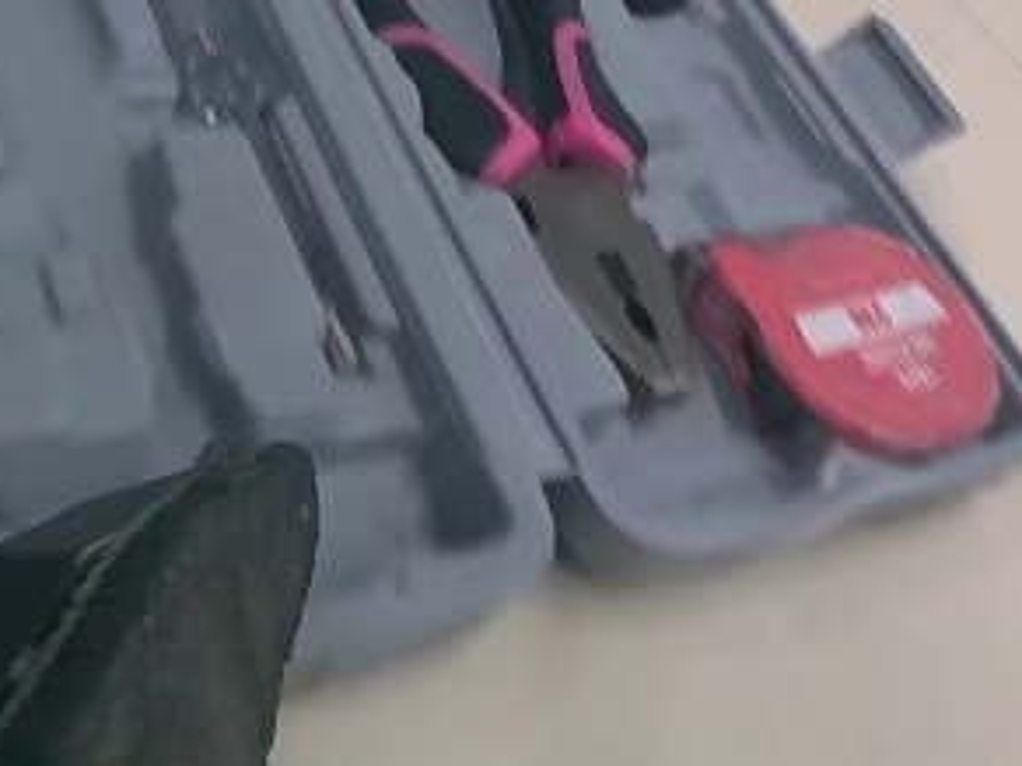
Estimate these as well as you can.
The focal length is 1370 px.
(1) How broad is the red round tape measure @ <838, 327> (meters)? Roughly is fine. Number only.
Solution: 0.06
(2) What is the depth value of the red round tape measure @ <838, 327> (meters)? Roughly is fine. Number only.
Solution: 0.27
